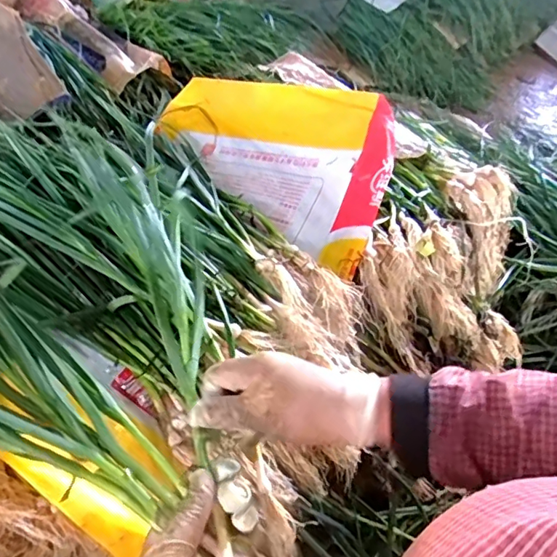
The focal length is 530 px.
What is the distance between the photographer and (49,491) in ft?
1.452

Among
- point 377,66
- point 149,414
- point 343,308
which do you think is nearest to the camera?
point 149,414

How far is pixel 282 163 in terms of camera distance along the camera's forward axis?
32.01 inches

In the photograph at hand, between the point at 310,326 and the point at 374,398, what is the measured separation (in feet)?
0.775

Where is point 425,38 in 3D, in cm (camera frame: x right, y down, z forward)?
(43.1, -70.4, 153.8)

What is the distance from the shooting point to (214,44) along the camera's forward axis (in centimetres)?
127.4

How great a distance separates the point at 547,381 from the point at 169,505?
0.276 m

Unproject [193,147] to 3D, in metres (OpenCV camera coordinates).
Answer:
(-0.140, -0.215, 0.863)

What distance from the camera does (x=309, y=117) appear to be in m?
0.811

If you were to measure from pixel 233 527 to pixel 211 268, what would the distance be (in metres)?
0.350

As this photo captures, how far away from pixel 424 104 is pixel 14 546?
4.266 feet

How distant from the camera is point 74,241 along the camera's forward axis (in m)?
0.597

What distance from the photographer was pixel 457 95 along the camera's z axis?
164.4 cm

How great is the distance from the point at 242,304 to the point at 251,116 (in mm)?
382

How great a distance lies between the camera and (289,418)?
0.372 meters

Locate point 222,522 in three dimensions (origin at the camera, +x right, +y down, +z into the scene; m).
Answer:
(-0.037, 0.161, 0.346)

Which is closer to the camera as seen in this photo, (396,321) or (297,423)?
(297,423)

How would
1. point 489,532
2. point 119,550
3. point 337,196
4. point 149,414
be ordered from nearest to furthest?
point 489,532, point 119,550, point 149,414, point 337,196

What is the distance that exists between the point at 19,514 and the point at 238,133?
642 millimetres

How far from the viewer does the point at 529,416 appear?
35.1 cm

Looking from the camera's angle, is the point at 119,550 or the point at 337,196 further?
the point at 337,196

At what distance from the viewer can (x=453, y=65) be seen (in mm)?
1626

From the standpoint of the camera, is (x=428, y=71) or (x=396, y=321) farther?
(x=428, y=71)
